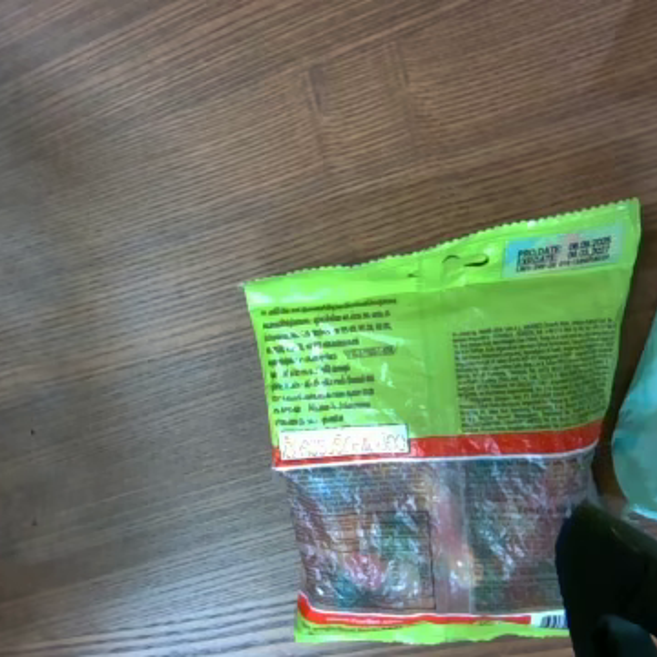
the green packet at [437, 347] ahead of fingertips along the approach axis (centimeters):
12.3
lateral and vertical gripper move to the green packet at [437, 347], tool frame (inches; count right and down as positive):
(2.5, 1.2)
